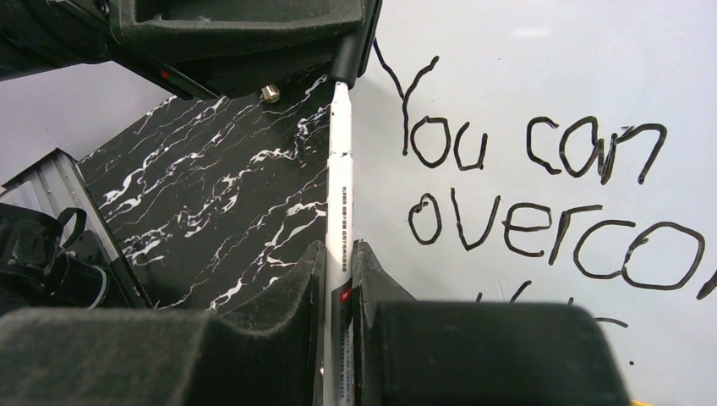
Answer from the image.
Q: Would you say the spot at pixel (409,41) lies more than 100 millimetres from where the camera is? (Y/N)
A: Y.
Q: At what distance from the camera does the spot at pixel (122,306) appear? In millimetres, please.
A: 402 millimetres.
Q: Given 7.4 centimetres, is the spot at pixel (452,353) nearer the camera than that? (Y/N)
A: Y.
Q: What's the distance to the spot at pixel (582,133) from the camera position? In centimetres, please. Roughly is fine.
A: 20 centimetres.
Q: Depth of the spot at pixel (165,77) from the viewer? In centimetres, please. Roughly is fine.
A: 15 centimetres.
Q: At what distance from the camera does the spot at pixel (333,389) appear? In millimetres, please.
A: 121 millimetres.
